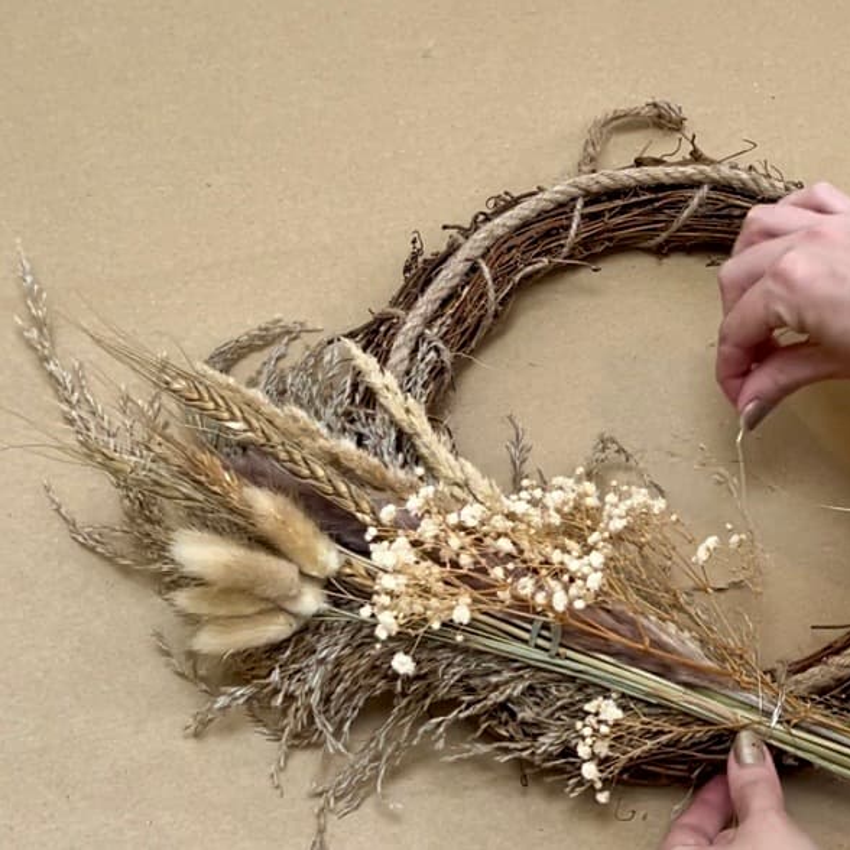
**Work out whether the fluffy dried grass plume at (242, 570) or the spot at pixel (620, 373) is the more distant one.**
The spot at pixel (620, 373).

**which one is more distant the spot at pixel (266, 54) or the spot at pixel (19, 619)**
The spot at pixel (266, 54).

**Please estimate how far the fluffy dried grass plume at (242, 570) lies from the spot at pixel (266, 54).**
About 353 millimetres.

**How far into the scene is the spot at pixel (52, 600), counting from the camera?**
About 853 millimetres.

